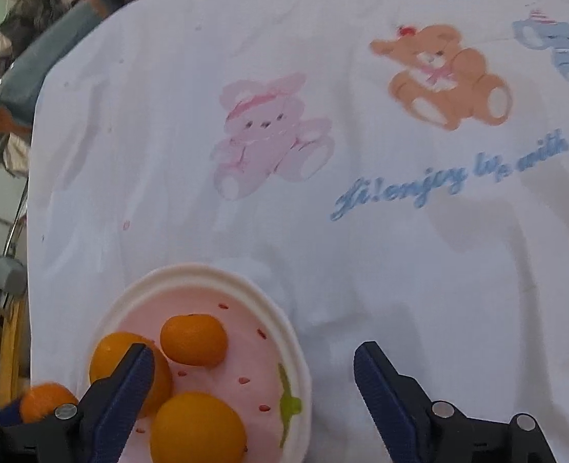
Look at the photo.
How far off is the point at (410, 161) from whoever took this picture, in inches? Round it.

8 in

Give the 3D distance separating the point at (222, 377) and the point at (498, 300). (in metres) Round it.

0.18 m

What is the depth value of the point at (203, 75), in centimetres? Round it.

34 cm

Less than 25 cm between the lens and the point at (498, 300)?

yes

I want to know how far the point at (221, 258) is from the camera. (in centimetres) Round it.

23 cm

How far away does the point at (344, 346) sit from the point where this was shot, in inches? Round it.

7 in

